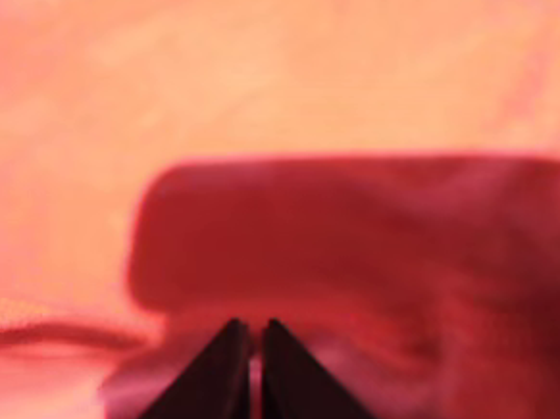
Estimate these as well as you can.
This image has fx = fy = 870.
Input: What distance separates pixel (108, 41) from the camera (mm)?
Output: 164 mm
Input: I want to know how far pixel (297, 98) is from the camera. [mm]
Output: 151 mm
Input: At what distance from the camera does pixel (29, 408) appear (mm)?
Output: 149 mm
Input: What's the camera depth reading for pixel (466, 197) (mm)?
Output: 140 mm
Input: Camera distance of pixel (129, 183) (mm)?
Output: 157 mm
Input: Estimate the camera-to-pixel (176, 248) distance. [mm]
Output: 152 mm
